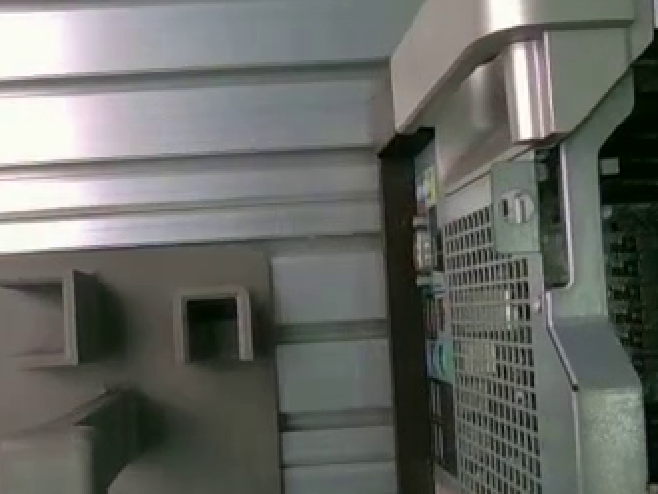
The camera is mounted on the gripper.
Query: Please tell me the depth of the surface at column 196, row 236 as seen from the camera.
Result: 356 mm
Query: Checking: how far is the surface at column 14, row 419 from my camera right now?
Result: 333 mm
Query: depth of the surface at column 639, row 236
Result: 354 mm
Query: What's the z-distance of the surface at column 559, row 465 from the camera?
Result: 204 mm
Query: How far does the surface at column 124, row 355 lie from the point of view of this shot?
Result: 343 mm
